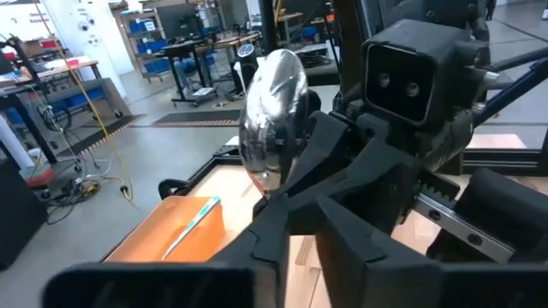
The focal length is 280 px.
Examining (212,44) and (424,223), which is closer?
(424,223)

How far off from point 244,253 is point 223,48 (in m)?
4.758

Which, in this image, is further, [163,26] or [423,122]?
[163,26]

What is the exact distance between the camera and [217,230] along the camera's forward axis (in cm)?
49.8

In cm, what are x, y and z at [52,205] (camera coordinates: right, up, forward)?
(-199.0, -43.9, 244.0)

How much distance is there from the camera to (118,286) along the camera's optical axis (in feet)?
0.115

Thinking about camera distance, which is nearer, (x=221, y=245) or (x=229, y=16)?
(x=221, y=245)

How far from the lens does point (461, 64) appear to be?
14.3cm

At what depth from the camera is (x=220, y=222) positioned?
0.504 metres

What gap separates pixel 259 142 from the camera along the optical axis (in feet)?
0.540

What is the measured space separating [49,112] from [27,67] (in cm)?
47.2

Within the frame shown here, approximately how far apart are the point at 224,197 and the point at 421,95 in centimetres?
53.0

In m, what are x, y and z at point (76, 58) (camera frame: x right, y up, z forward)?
(-2.986, 1.464, 4.101)

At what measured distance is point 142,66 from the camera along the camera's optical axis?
554.3 cm

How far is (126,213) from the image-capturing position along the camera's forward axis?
218.3 cm

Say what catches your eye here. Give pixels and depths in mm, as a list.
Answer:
- bowl (273,120): 164 mm

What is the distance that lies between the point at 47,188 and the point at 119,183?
2.222 feet

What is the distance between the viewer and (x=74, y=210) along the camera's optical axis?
2333 mm
